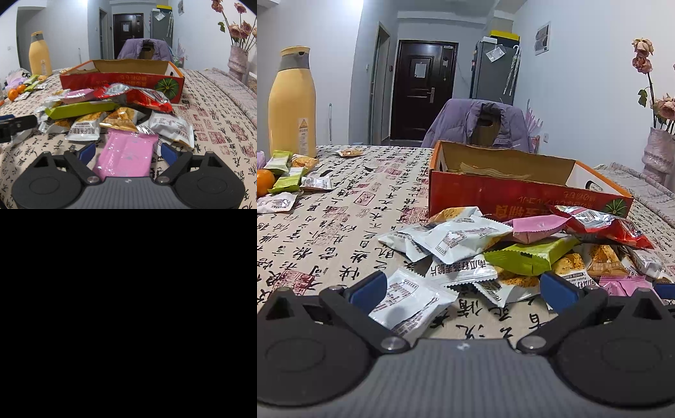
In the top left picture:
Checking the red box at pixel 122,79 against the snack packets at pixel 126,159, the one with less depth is the snack packets.
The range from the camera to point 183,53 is one hundred seventy-two centimetres.
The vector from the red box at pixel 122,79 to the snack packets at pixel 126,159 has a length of nineteen centimetres.
